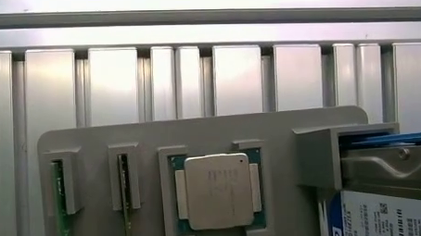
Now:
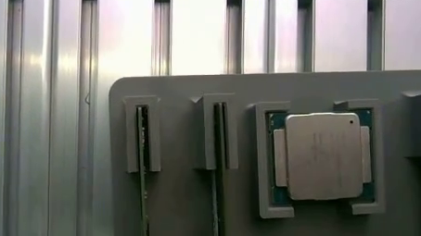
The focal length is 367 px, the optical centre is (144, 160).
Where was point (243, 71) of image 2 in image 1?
[154, 115]
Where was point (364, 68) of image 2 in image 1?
[259, 109]
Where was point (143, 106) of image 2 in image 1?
[58, 161]
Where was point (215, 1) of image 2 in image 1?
[127, 57]
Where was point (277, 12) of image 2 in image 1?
[182, 64]
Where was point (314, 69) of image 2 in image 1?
[216, 110]
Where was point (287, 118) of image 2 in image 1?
[186, 160]
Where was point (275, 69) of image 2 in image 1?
[183, 112]
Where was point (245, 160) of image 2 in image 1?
[155, 196]
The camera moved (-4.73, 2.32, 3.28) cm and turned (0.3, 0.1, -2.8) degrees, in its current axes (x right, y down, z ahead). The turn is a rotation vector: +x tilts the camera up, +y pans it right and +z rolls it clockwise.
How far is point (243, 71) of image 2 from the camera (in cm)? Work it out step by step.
Same point in image 1: (154, 115)
Lens distortion: small
Corrected for the turn = (154, 115) rotated by (-0.3, -0.1, 2.8) degrees = (155, 117)
Shift in x = 155 - 243 = -88 px
Pixels from centre = 155 - 144 = 11 px
Depth = (focal length * move right - pixels from centre * move ahead) / shift = (367 * (-4.73) - 11 * 3.28) / (-88) = (-1735.91 - 36.08) / (-88) = -1771.99 / (-88) = 20.1 cm
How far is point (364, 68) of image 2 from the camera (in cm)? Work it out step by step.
Same point in image 1: (259, 109)
Lens distortion: small
Corrected for the turn = (259, 109) rotated by (-0.3, -0.1, 2.8) degrees = (261, 117)
Shift in x = 261 - 364 = -103 px
Pixels from centre = 261 - 144 = 117 px
Depth = (focal length * move right - pixels from centre * move ahead) / shift = (367 * (-4.73) - 117 * 3.28) / (-103) = (-1735.91 - 383.76) / (-103) = -2119.67 / (-103) = 20.6 cm
